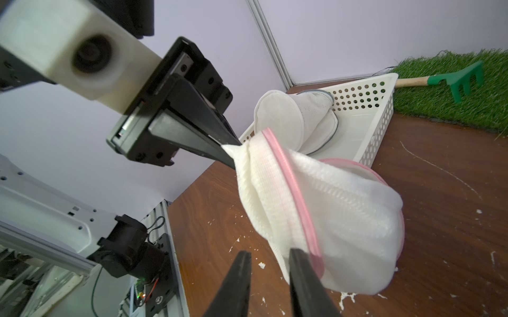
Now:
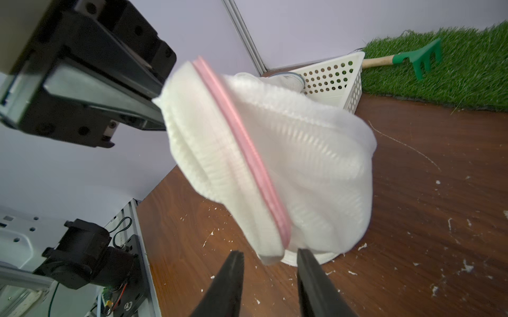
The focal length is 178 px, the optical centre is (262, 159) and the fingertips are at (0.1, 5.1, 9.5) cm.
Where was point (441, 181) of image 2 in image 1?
[483, 210]
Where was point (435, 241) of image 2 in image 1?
[476, 274]
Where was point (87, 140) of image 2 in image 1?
[160, 162]
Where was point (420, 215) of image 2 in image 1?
[458, 244]
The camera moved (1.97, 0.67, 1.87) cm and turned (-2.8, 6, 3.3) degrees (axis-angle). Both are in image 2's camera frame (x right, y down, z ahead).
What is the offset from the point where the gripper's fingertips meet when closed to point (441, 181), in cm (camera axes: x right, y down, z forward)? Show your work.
In image 1: (483, 210)
Lens distortion: small
Without the rotation = (483, 210) rotated by (2.8, -6, -3.3) degrees = (441, 185)
Disparity in y = 185 - 181 = 4 px, too small to triangulate
Depth ≈ 22.2 cm
Right of the camera ≈ 22.4 cm
Down from the camera ≈ 2.5 cm
Offset = (right, down, depth) - fingertips = (22.4, 2.5, 22.2) - (0.1, 5.1, 9.5) = (22.3, -2.6, 12.7) cm
Between the fingers? no
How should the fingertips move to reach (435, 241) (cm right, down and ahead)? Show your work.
In image 1: (476, 274)
Lens distortion: small
Without the rotation = (476, 274) rotated by (2.8, -6, -3.3) degrees = (436, 240)
Disparity in x = 436 - 435 = 1 px, too small to triangulate
Depth ≈ 19.1 cm
Right of the camera ≈ 18.7 cm
Down from the camera ≈ 8.2 cm
Offset = (right, down, depth) - fingertips = (18.7, 8.2, 19.1) - (0.1, 5.1, 9.5) = (18.6, 3.1, 9.6) cm
Between the fingers? no
